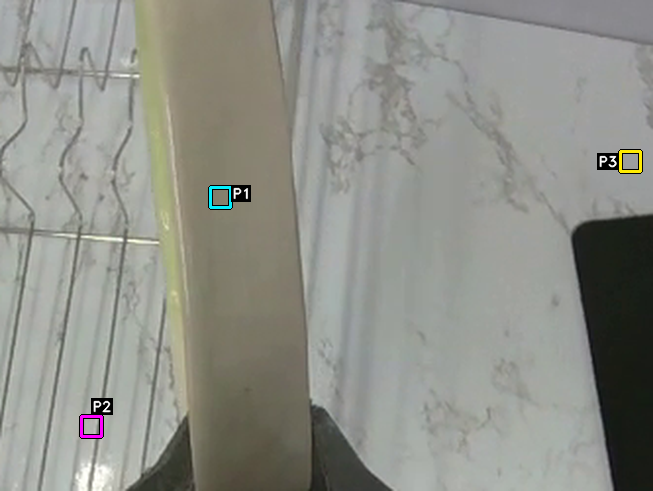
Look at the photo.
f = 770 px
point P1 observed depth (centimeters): 9
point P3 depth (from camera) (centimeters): 49
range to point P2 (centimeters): 46
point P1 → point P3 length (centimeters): 45
